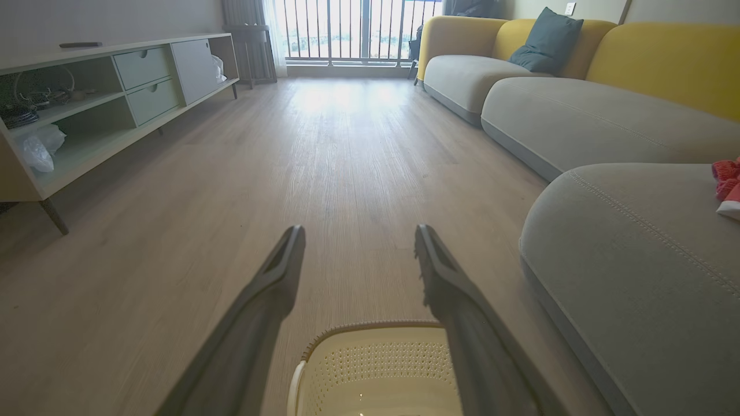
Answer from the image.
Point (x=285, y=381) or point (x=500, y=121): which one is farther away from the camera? point (x=500, y=121)
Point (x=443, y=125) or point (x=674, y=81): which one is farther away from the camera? point (x=443, y=125)
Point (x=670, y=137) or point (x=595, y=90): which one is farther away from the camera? point (x=595, y=90)
